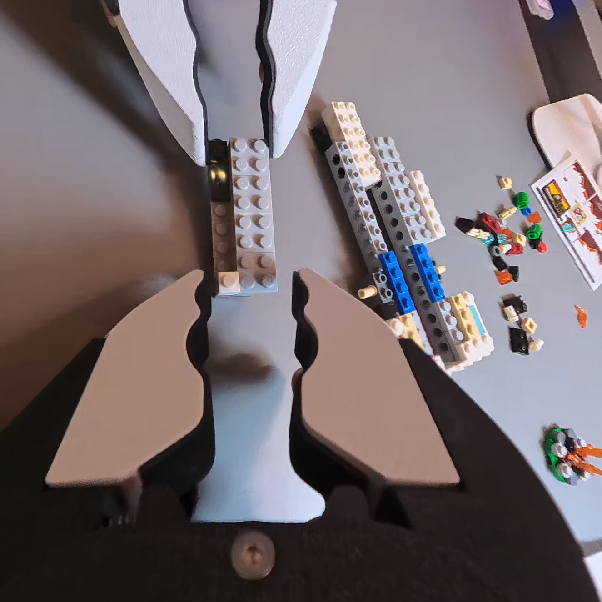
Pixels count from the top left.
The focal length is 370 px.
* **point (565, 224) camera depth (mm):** 329
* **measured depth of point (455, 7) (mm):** 333
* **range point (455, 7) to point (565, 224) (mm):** 206
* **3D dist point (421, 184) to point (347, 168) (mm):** 45
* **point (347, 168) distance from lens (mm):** 197
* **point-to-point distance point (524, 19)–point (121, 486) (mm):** 530
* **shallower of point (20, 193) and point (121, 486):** point (121, 486)
